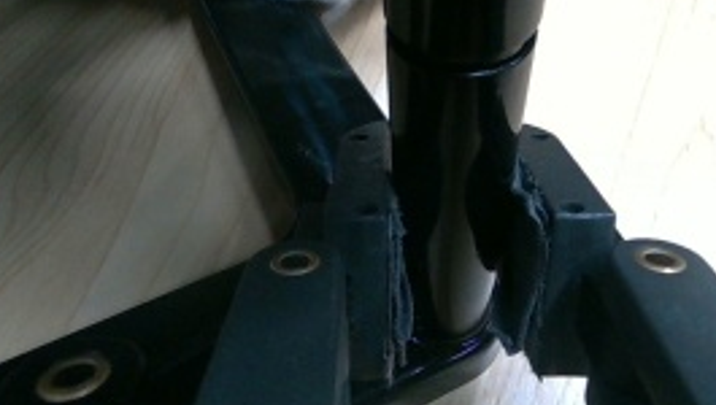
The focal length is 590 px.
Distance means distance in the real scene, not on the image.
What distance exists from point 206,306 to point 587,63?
0.456 feet

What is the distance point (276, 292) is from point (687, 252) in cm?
5.3

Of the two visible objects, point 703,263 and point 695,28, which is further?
point 695,28

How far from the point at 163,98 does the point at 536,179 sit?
123mm

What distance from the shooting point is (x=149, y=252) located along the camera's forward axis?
14.2cm

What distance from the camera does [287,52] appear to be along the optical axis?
0.163 meters

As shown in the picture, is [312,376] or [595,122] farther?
[595,122]

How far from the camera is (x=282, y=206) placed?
0.467 ft

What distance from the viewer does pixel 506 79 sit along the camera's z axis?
0.068 meters

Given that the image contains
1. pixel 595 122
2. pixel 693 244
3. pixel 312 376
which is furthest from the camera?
pixel 595 122

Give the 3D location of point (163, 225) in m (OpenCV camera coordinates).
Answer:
(-0.047, 0.005, 0.146)

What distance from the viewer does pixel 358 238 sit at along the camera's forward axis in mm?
80

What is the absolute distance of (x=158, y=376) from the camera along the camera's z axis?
0.215ft

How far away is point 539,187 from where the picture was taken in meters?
0.084

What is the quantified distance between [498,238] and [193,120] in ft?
0.352

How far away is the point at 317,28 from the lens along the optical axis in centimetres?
16.9

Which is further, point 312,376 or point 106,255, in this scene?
point 106,255

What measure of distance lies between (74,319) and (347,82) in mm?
84

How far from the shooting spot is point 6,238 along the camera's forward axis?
0.148m

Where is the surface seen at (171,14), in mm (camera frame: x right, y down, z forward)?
(-61, -62, 196)

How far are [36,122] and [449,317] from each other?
136 millimetres

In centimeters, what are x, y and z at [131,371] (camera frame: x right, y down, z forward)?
(-2.3, 1.7, 6.3)

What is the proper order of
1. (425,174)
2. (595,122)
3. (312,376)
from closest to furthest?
(312,376) < (425,174) < (595,122)
